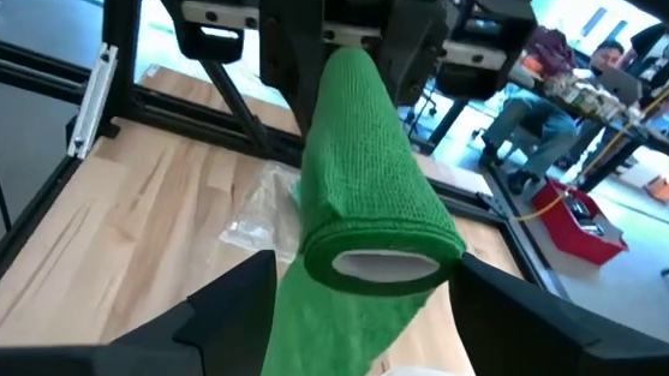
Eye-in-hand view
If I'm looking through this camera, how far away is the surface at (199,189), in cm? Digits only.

52.7

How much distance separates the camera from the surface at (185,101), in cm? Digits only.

62.9

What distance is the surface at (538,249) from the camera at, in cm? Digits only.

240.4

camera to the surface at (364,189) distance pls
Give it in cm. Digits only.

9.1

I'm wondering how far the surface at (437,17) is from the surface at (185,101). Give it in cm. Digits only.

53.5

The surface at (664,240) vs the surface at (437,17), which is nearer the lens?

surface at (437,17)

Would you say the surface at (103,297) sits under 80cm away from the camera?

yes

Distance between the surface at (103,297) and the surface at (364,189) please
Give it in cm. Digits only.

37.9

